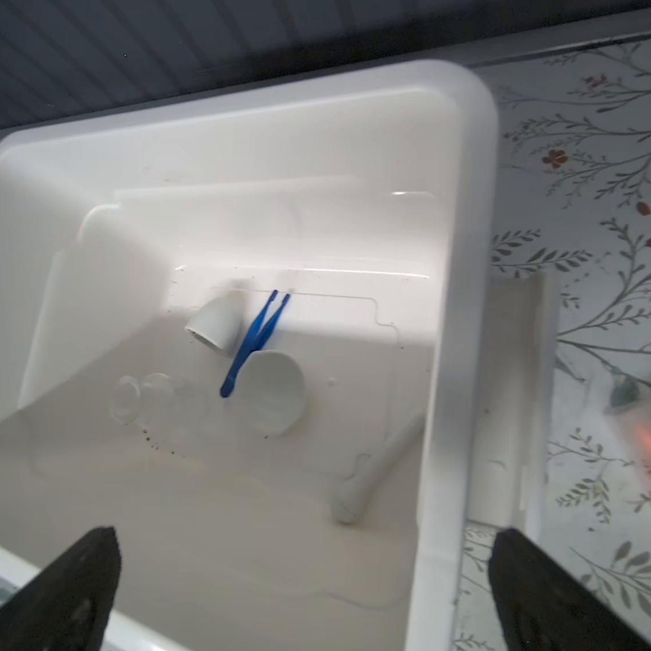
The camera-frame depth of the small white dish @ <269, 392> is 342 millimetres.
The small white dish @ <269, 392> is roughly 63 millimetres across.
